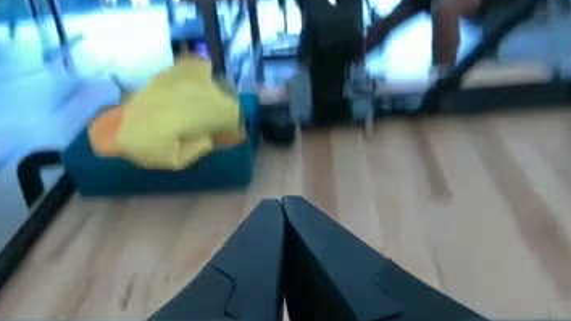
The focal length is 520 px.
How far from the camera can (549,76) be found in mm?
852

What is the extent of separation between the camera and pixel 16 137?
9.612 feet

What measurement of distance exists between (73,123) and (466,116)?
8.957 feet

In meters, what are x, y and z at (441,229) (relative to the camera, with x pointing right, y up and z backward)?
(0.160, -0.072, -0.572)

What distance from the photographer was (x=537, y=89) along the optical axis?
2.682ft

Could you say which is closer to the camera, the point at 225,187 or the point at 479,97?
the point at 225,187

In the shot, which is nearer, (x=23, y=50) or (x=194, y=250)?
(x=194, y=250)

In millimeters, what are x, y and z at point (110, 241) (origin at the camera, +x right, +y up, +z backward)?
(-206, -94, -600)

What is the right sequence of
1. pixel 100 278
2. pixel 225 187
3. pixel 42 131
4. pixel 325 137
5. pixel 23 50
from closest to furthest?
pixel 100 278 → pixel 225 187 → pixel 325 137 → pixel 42 131 → pixel 23 50

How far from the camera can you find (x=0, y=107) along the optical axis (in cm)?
344.4

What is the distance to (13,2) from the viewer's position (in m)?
4.145

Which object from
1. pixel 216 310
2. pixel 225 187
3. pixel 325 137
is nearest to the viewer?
pixel 216 310

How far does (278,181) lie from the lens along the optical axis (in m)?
0.684

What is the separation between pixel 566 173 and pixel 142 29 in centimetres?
434.4

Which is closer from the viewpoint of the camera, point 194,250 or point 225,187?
point 194,250

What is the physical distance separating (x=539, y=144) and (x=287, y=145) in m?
0.329

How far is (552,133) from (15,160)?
2.650 meters

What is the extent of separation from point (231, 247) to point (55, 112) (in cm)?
350.0

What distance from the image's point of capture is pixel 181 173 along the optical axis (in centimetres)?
65.8

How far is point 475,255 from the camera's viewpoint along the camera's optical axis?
0.533 meters

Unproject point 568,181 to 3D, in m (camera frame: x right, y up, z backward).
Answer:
(0.319, -0.023, -0.631)

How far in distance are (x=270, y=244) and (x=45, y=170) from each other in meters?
0.744

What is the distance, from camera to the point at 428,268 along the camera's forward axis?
0.522 meters
